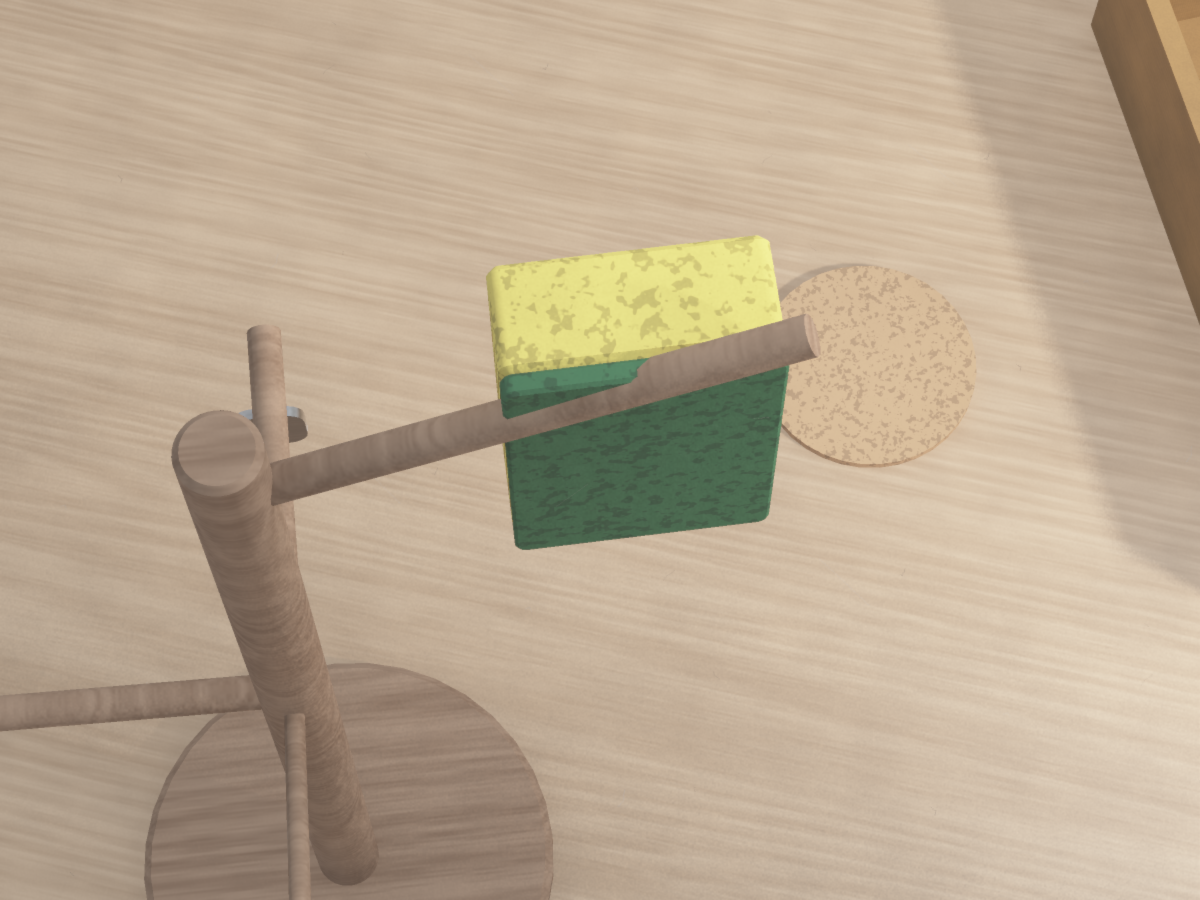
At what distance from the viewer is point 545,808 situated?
42.86 inches

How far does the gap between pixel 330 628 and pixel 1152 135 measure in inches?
15.71

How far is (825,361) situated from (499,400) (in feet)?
1.577

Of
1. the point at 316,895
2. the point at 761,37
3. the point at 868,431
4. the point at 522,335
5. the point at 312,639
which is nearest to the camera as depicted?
the point at 522,335

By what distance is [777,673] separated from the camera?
1122 millimetres

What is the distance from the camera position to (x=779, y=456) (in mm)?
1157

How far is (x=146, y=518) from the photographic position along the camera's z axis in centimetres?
114.6

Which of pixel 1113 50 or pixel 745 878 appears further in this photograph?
pixel 1113 50

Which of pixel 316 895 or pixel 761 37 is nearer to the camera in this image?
pixel 316 895

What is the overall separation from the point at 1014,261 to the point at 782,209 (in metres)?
0.100

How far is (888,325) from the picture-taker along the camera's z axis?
46.27 inches

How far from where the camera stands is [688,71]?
48.26 inches

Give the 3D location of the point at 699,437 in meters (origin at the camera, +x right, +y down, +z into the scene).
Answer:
(0.026, -0.003, 0.726)

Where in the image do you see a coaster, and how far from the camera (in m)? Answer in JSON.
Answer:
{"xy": [877, 368], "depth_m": 1.168}

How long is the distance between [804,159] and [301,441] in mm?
247

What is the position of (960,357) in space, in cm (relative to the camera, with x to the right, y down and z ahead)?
(14.9, -3.8, 117.0)

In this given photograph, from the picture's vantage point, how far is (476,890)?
107.4cm

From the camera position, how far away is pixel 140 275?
1188 mm
